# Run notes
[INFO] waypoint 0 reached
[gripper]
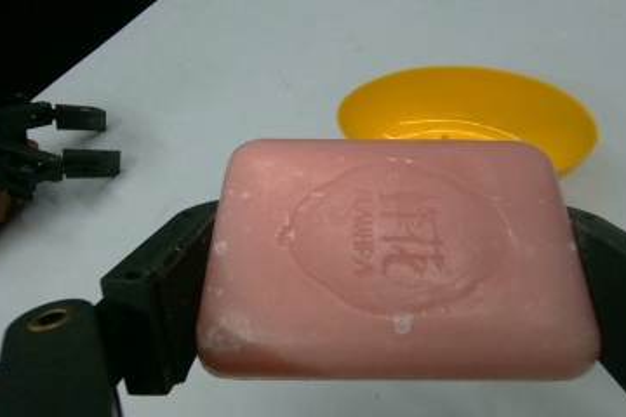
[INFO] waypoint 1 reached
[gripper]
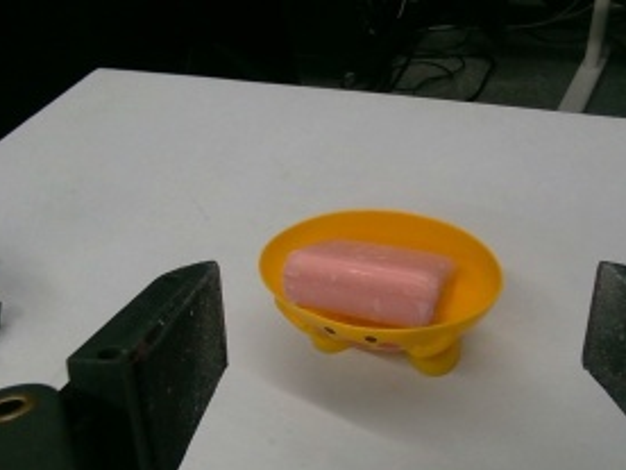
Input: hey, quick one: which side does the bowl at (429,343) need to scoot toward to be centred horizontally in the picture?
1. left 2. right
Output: 1
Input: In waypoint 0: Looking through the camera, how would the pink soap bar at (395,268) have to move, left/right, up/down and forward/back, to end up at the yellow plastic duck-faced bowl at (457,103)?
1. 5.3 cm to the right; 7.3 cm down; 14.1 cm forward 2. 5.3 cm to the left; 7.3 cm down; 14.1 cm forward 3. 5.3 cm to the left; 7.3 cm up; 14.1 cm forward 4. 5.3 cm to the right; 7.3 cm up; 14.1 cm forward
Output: 4
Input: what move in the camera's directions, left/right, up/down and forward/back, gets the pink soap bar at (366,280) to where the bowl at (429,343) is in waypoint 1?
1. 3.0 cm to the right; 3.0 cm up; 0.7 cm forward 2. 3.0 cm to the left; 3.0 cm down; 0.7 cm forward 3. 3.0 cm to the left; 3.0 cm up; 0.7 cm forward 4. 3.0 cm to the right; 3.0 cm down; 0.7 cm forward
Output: 4
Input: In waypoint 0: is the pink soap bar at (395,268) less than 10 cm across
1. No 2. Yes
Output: 2
